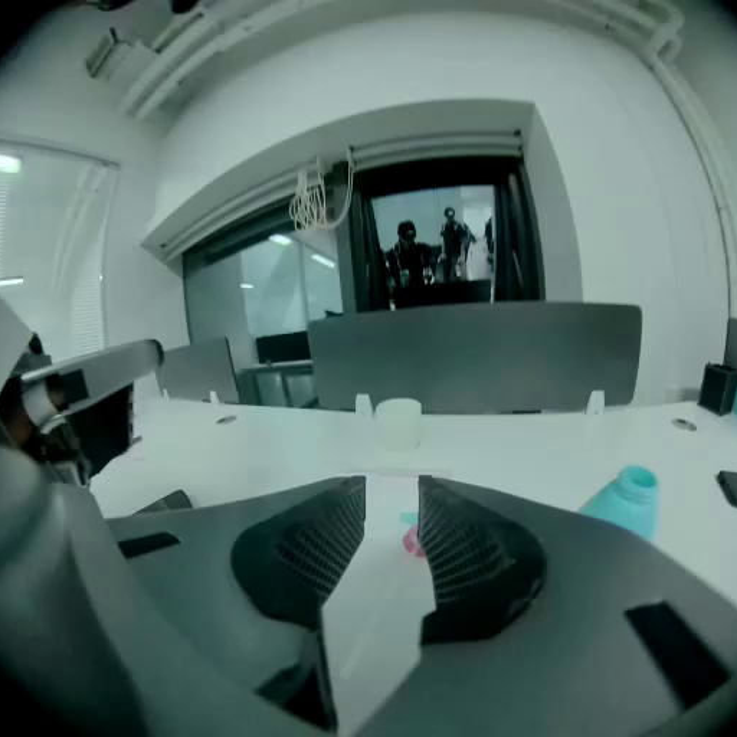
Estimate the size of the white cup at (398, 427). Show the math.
Physical size ≈ 9.4 cm
Edge pixels: (398, 399), (398, 449)
Size in the image = 449 - 399 = 50 px
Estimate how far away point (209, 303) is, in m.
1.302
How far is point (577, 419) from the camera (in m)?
0.379
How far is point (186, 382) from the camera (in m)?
0.760
